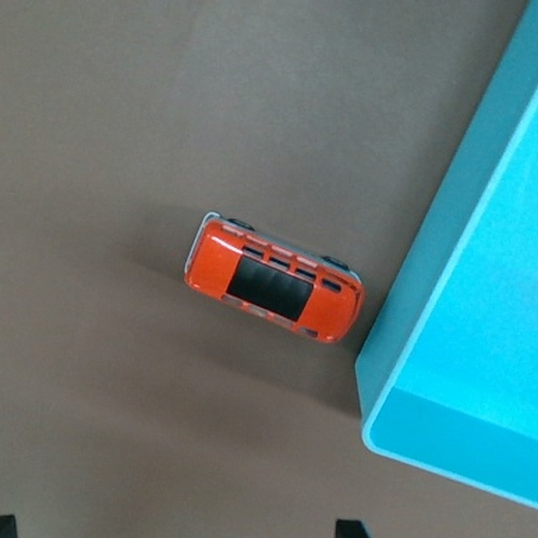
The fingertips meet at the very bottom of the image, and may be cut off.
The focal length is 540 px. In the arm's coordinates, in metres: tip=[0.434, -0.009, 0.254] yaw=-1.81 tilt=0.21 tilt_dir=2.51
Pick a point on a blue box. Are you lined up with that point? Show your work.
Blue box: at (509, 361)
Going straight down, the gripper lands at: (226, 312)
Error right in the image ≈ 0.209 m
Error up in the image ≈ -0.034 m
Image right, in the arm's axes = (cos(yaw), sin(yaw)) = (cos(-1.81), sin(-1.81)) = (-0.237, -0.972)
Image up, in the arm's axes = (-sin(yaw), cos(yaw)) = (0.972, -0.237)
Move = error right × image right + error up × image up = 0.209 × (-0.237, -0.972) + (-0.034) × (0.972, -0.237) = (-0.083, -0.195) m
Target = tip + move = (0.434, -0.009) + (-0.083, -0.195) = (0.351, -0.204) m
Length of the move = √((-0.083)² + (-0.195)²) = 0.212 m
Lined up (within 0.02 m)? 0.212 ≥ 0.02, so no
